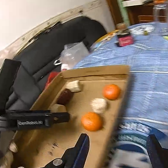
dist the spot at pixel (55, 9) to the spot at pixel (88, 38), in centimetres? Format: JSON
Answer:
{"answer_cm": 52}
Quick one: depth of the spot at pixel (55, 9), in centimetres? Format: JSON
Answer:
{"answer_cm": 127}
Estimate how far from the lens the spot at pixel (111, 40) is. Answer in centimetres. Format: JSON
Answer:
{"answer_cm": 55}
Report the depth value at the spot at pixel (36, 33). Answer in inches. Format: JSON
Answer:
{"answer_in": 49}
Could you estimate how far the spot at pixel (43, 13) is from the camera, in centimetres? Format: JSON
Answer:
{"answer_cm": 122}
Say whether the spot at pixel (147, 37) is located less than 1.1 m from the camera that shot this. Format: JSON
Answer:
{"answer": true}
